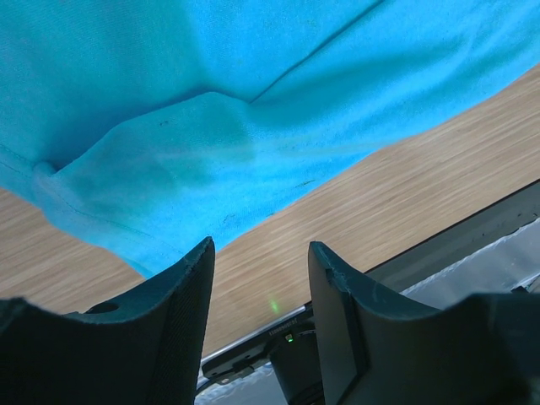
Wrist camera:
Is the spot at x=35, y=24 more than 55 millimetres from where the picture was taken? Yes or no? Yes.
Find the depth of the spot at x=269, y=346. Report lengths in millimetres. 365 millimetres.
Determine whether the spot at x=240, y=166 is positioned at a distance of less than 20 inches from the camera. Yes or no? Yes.
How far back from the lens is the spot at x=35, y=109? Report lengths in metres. 0.120 metres.
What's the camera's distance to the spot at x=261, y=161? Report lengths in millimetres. 174 millimetres.
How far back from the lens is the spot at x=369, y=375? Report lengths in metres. 0.066 metres.
